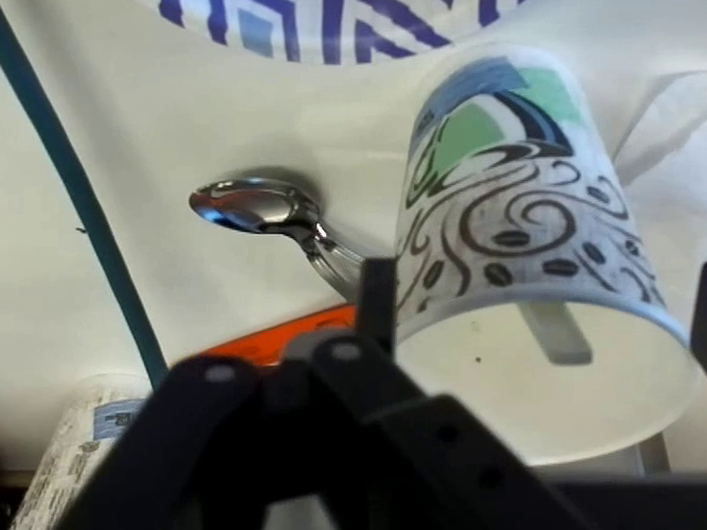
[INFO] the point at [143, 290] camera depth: 37.1 cm
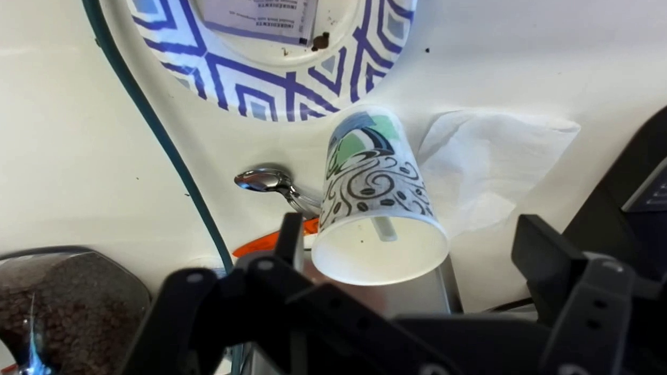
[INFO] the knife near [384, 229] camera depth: 24.4 cm
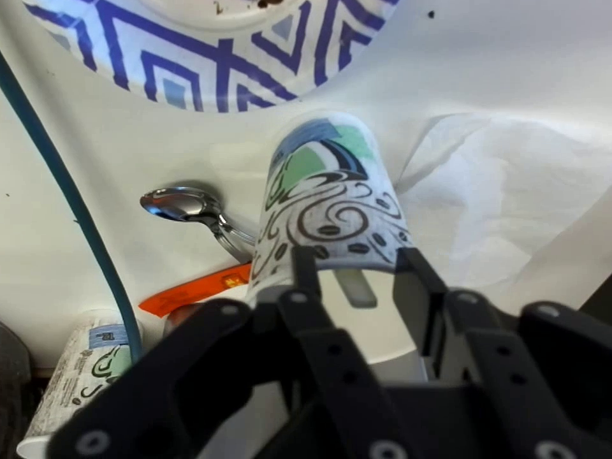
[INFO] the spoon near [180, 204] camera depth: 28.2 cm
